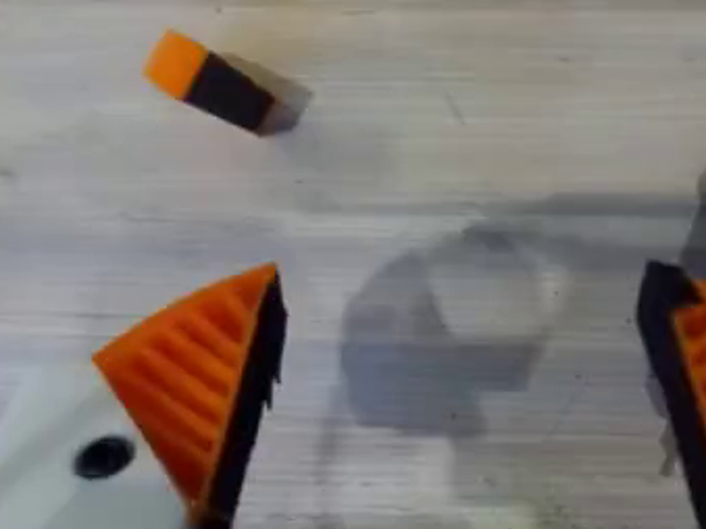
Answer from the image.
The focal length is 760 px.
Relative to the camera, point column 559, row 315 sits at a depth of 12.6 in.
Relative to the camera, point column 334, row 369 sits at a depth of 13.3 in.
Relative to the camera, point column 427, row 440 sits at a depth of 13.0 in.
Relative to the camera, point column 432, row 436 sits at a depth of 13.0 in.
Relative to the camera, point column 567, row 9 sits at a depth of 12.4 in.
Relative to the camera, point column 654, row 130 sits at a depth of 12.2 in.
